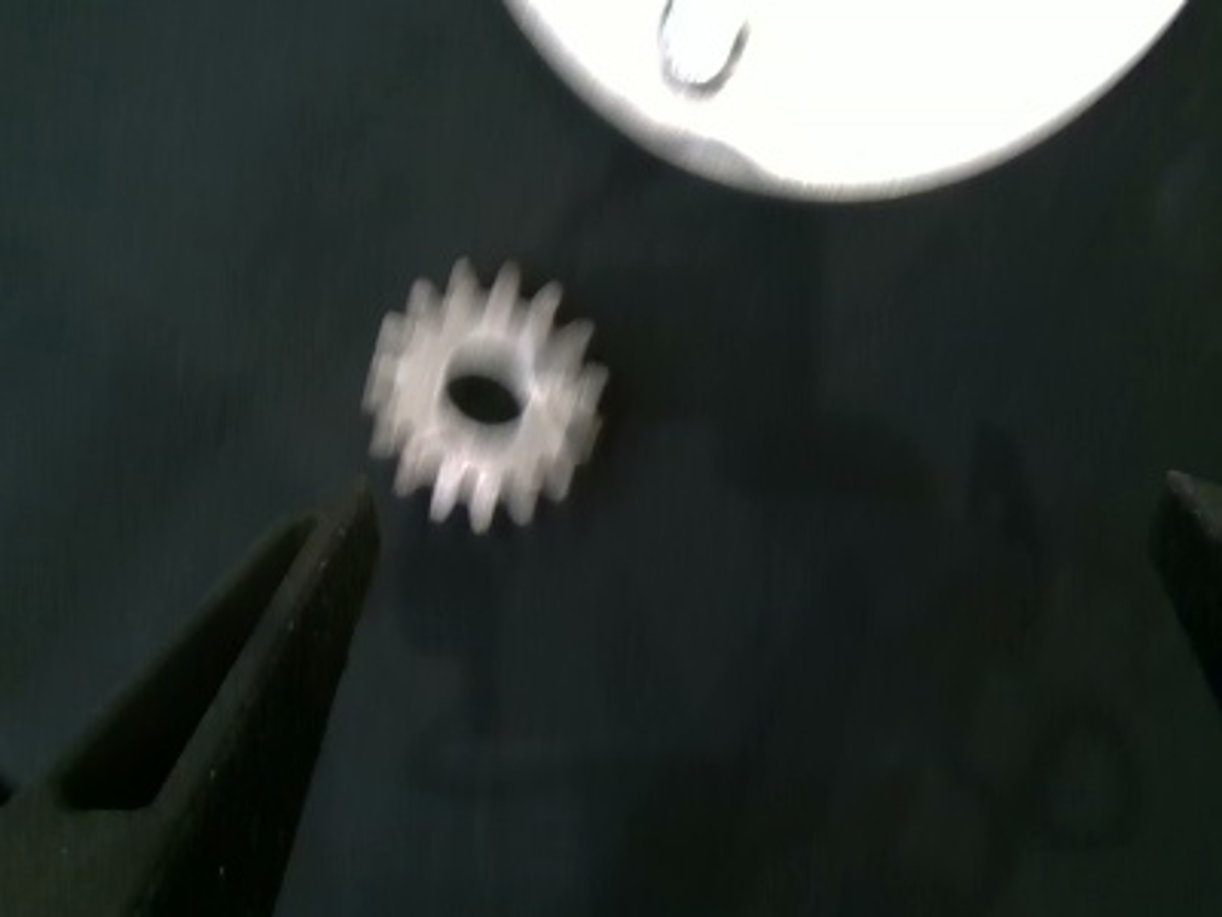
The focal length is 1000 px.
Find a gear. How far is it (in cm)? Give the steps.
Location: (471, 334)
Opposite edges: (457, 503), (516, 269)
Span in the image = sqrt((516 - 457)**2 + (503 - 269)**2) = 241 px
Actual span ~ 4.3 cm
Distance = focal length * actual span / span in the image = 1000 * 4.3 / 241 = 17.8 cm
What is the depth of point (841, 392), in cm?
19.5
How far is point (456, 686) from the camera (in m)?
0.216
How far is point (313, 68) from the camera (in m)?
0.181
